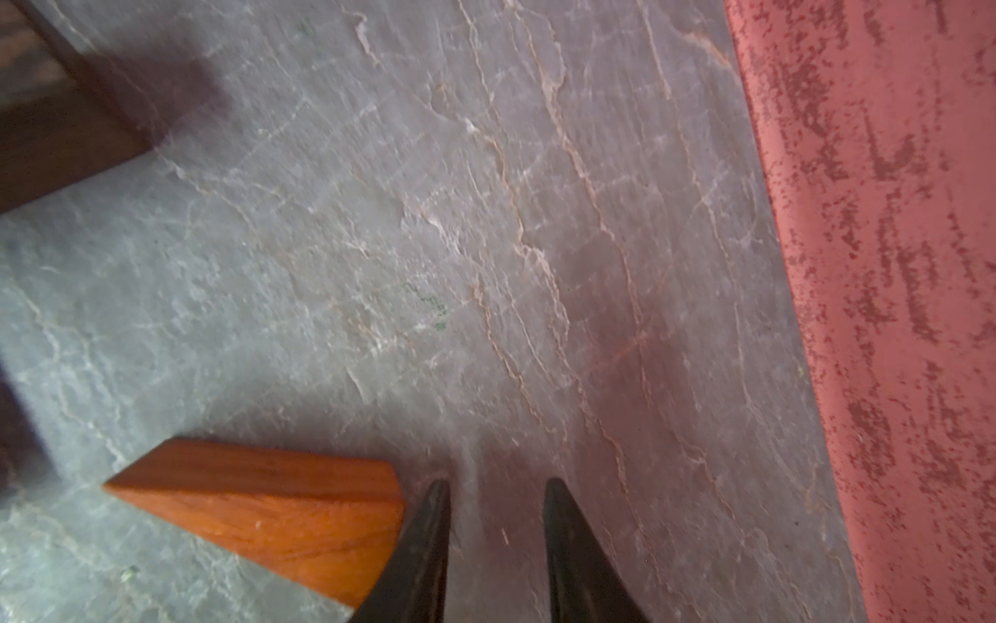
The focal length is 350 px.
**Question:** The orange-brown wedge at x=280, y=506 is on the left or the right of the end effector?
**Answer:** Hmm, left.

